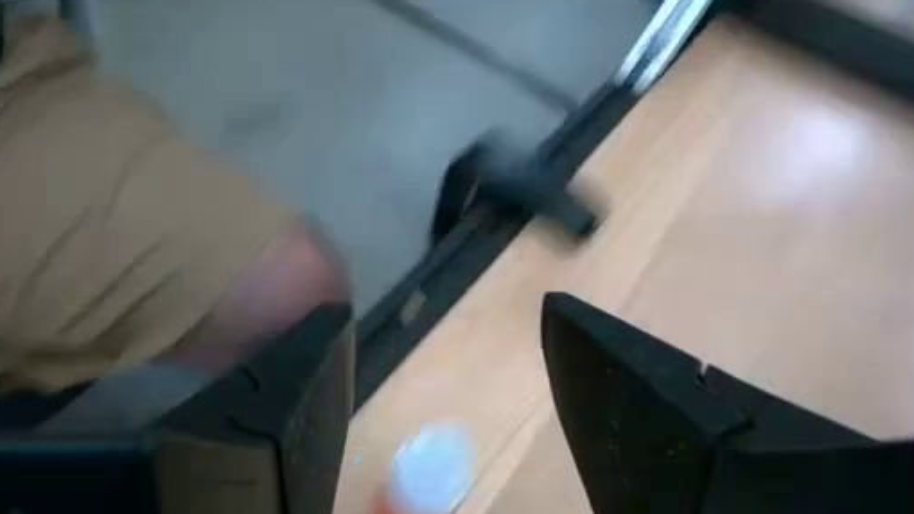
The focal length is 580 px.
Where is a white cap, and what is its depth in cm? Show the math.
Location: (433, 466)
Opposite edges: (392, 477), (473, 477)
Size in the image = 473 - 392 = 81 px
True size ≈ 1.7 cm
Depth = focal length * true size / size in the image = 580 * 1.7 / 81 = 12.2 cm
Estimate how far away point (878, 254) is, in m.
0.250
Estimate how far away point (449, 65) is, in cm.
167.2
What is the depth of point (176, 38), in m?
1.566
